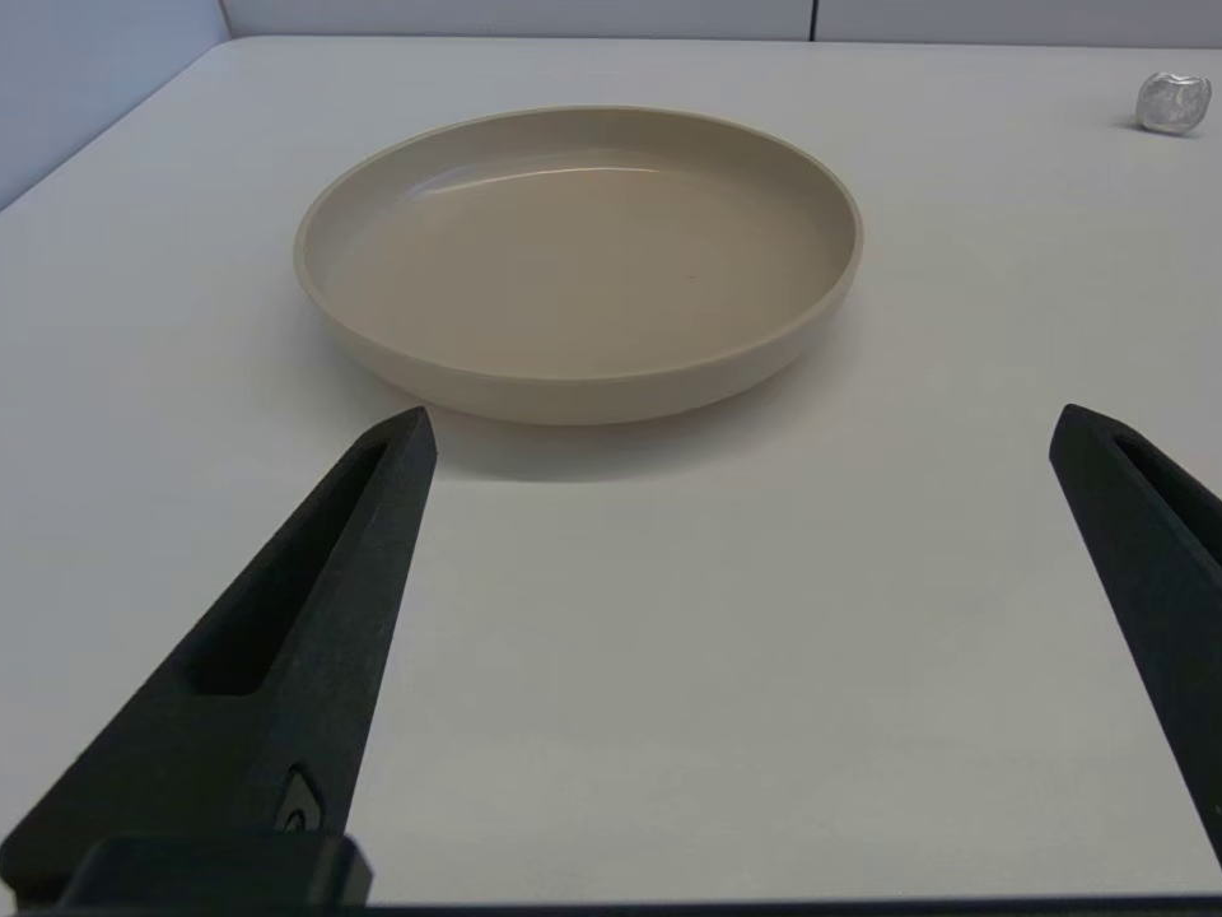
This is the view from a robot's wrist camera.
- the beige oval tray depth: 0.340 metres
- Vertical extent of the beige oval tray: 0.033 metres
